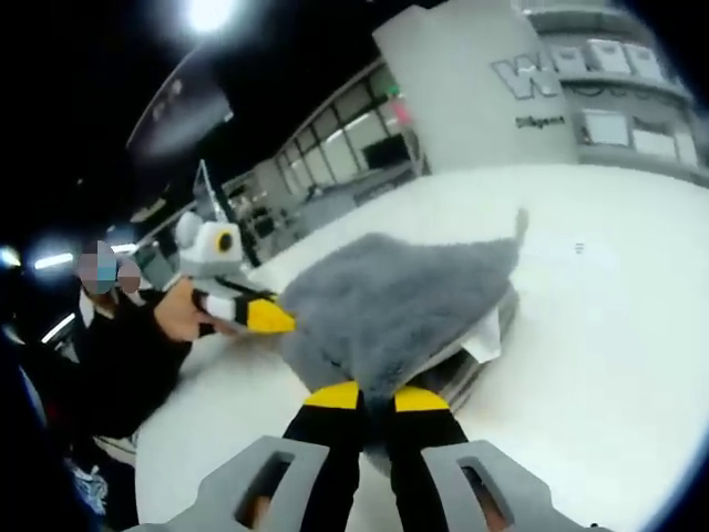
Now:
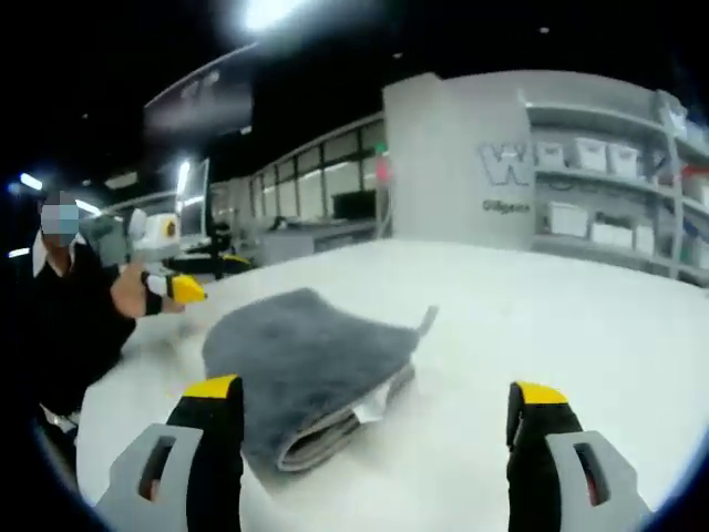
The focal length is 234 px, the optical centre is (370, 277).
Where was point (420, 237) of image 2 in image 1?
[461, 169]
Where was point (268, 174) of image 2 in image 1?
[290, 149]
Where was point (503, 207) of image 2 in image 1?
[537, 122]
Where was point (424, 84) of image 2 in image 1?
[412, 17]
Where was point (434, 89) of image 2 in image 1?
[424, 19]
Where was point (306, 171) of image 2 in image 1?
[327, 134]
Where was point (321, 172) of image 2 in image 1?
[342, 131]
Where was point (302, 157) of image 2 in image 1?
[318, 123]
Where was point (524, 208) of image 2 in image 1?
[559, 120]
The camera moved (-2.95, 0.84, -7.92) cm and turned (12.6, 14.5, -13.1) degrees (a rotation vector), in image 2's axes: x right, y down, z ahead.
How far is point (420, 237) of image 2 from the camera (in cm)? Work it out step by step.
Same point in image 1: (461, 169)
Lens distortion: too large to triangulate
Depth ~ 271.2 cm
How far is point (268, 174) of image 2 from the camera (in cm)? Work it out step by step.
Same point in image 1: (290, 149)
Lens distortion: too large to triangulate
Depth ~ 519.8 cm
